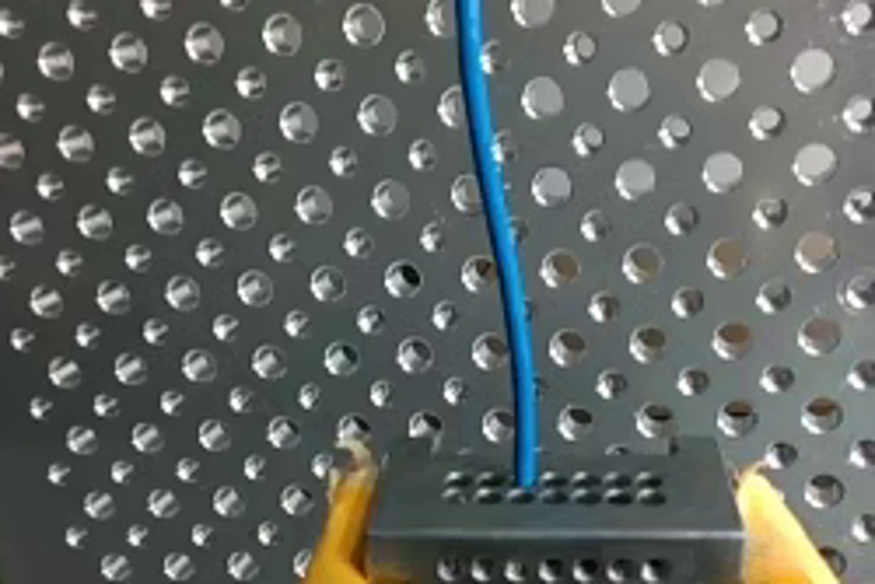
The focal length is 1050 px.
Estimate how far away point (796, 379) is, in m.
0.253
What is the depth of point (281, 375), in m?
0.278
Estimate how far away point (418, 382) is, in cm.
27.1
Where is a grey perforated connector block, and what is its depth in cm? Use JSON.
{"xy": [607, 543], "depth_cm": 11.2}
